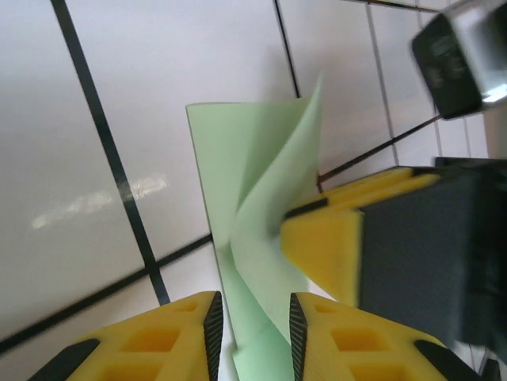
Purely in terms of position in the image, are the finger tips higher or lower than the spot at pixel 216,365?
Higher
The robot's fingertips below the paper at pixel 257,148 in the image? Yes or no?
Yes
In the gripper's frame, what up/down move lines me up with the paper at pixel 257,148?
0.027 metres up
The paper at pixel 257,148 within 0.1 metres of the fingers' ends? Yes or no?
Yes
